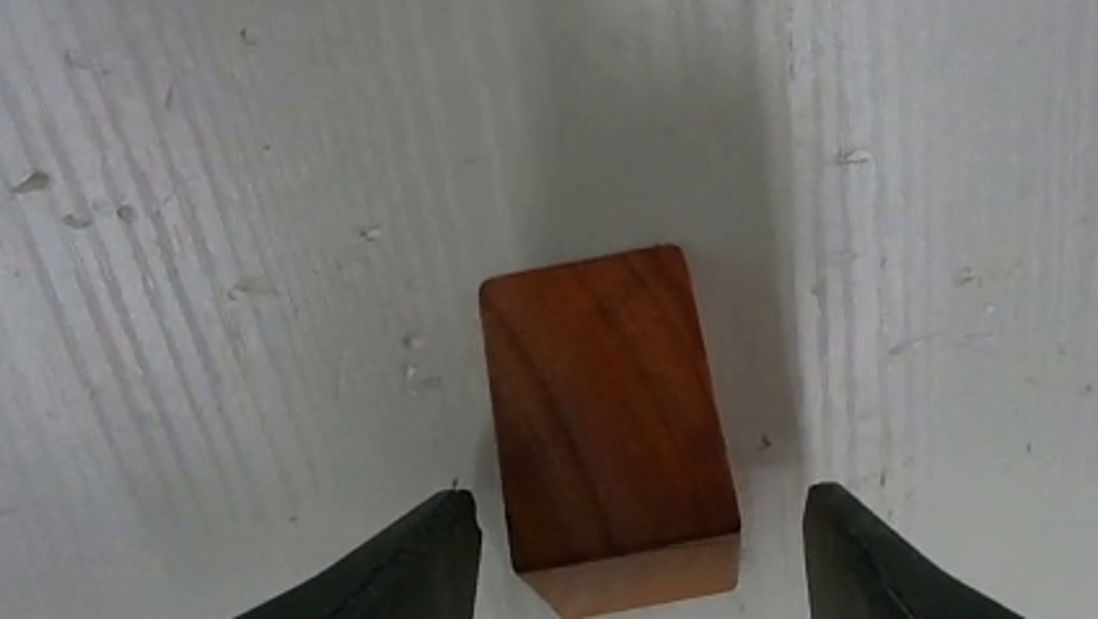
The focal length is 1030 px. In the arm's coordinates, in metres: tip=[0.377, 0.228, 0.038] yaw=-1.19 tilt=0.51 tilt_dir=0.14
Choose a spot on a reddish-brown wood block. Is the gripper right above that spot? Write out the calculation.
Reddish-brown wood block: at (602, 423)
Where the gripper would land: (640, 510)
Error right in the image ≈ -0.005 m
Error up in the image ≈ 0.017 m
Image right, in the arm's axes = (cos(yaw), sin(yaw)) = (cos(-1.19), sin(-1.19)) = (0.372, -0.928)
Image up, in the arm's axes = (-sin(yaw), cos(yaw)) = (0.928, 0.372)
Move = error right × image right + error up × image up = -0.005 × (0.372, -0.928) + 0.017 × (0.928, 0.372) = (0.014, 0.011) m
Target = tip + move = (0.377, 0.228) + (0.014, 0.011) = (0.391, 0.239) m
Distance to move = √(0.014² + 0.011²) = 0.018 m
Lined up (within 0.02 m)? 0.018 < 0.02, so yes
